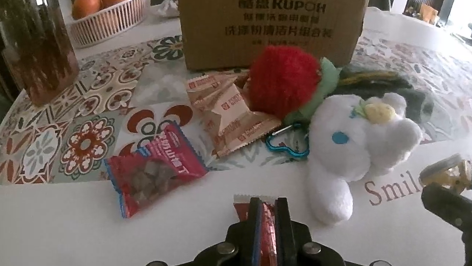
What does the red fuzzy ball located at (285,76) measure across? Approx. 6.5 cm.
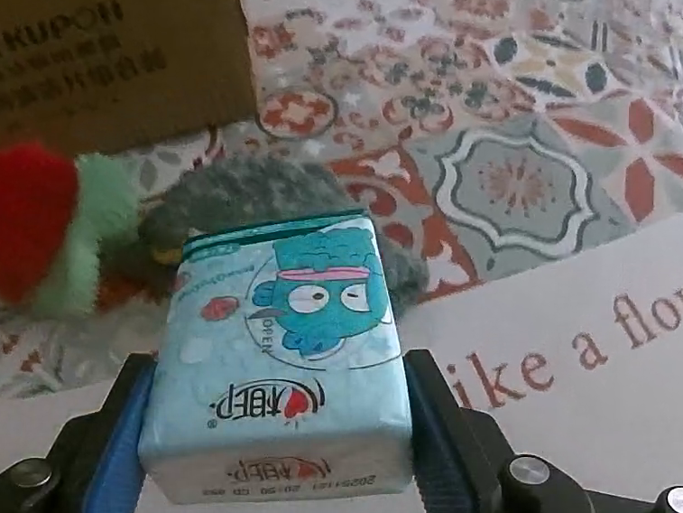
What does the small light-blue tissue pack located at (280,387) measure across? Approx. 4.9 cm.
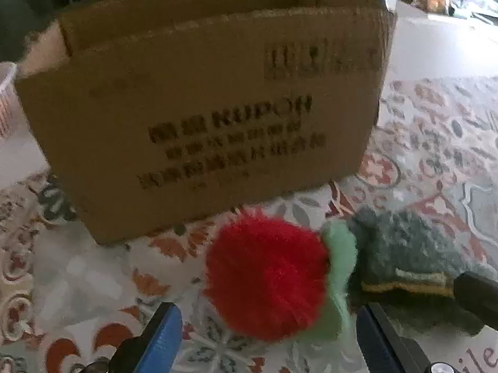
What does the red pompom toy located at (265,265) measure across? Approx. 7.0 cm.
